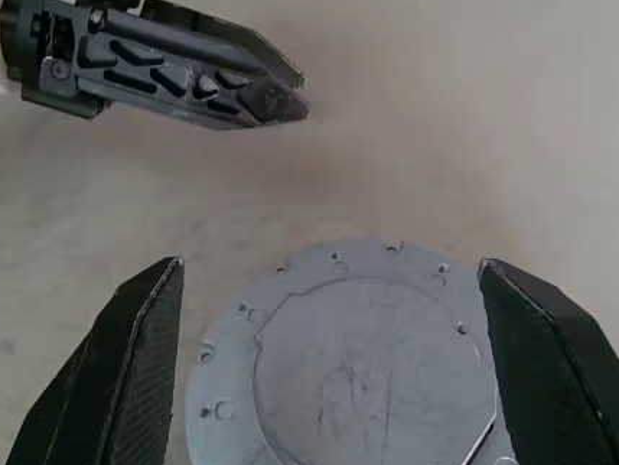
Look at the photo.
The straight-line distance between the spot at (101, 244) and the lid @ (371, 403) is 4.7 inches.
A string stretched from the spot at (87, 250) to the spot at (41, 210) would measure 1.3 inches.
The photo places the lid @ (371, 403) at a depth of 5.0 inches.
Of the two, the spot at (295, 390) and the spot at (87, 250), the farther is the spot at (87, 250).
